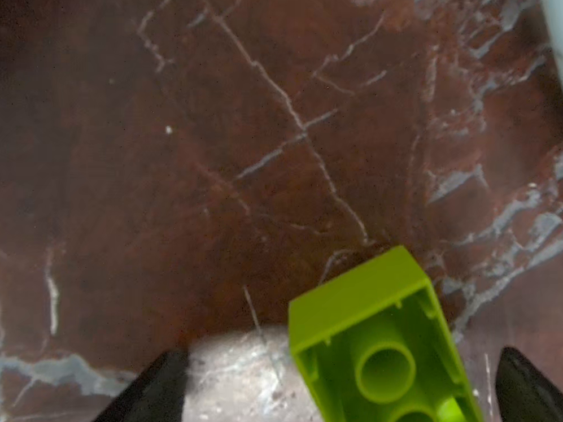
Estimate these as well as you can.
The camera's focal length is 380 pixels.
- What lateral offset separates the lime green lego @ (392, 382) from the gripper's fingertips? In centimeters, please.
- Right: 1.2 cm
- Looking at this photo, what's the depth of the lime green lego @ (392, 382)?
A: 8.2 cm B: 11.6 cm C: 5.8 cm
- A
